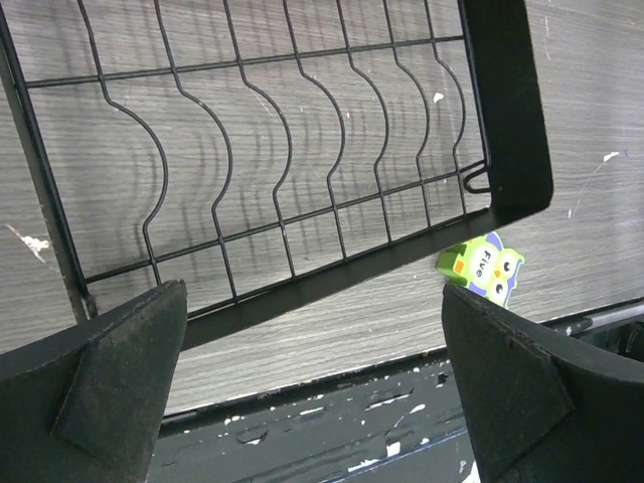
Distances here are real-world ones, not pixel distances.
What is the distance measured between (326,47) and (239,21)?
0.058m

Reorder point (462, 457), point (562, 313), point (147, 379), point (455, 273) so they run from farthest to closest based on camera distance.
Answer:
point (562, 313)
point (462, 457)
point (455, 273)
point (147, 379)

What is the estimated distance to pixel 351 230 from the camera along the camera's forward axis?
0.964ft

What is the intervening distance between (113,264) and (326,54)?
181 mm

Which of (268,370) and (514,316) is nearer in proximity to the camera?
(514,316)

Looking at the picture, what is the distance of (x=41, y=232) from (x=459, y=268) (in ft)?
0.859

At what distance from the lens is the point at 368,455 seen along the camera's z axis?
0.303 m

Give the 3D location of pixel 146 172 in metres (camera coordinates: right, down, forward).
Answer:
(-0.094, -0.037, 0.233)

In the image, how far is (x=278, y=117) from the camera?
0.268 meters

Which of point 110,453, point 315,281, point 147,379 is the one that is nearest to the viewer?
point 110,453

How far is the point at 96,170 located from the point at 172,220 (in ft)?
0.149

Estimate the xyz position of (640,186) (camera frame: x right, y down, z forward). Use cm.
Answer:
(34.4, -5.9, 46.6)

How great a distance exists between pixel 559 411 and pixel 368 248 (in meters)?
0.225

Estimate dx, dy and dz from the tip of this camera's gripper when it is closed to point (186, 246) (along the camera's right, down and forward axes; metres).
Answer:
(-0.073, -0.016, 0.094)

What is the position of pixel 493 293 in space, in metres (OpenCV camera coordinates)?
(0.132, 0.040, 0.334)

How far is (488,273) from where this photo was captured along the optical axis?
0.331m

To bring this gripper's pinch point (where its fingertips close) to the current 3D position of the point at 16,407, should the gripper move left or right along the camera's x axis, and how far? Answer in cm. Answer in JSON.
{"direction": "left", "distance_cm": 4.4}

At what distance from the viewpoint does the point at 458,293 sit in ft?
0.443

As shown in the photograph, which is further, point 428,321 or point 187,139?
point 428,321

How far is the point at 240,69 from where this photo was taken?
0.249 meters

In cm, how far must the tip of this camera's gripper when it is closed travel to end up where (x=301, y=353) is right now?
14.0

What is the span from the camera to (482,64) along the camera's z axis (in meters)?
0.305

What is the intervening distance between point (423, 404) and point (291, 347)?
122 millimetres

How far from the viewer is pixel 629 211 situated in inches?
17.99

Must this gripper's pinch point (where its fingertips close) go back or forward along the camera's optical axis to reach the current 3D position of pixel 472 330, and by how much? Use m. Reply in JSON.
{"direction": "back", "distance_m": 0.029}

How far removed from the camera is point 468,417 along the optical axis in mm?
126

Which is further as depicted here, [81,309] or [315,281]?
[315,281]
